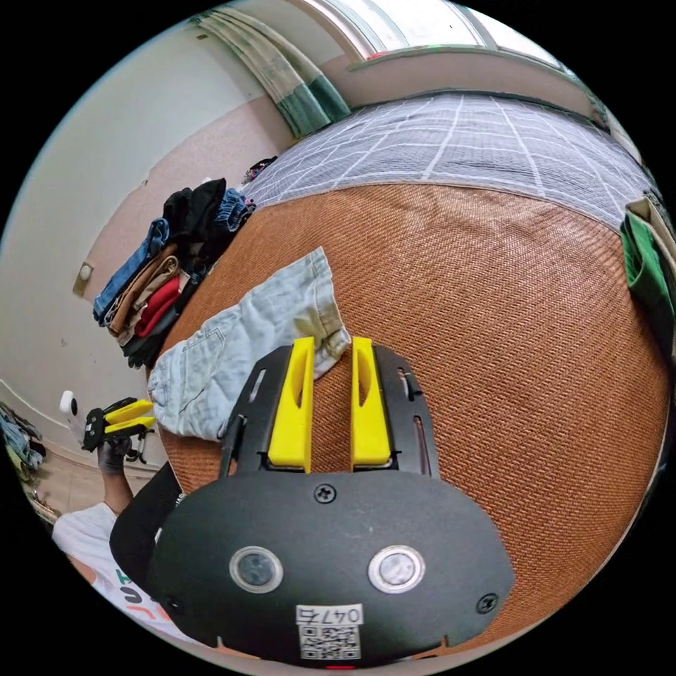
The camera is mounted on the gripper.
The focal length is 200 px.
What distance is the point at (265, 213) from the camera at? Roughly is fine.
57 centimetres, roughly.
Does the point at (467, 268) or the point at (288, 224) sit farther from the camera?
The point at (288, 224), by depth.
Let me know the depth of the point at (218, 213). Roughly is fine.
Looks like 53 centimetres.
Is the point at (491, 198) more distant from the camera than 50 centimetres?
No.
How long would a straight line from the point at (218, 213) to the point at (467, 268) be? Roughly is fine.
I'd say 77 centimetres.
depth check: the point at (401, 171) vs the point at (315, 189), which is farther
My answer is the point at (315, 189).
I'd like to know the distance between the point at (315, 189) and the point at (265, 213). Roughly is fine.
roughly 21 centimetres
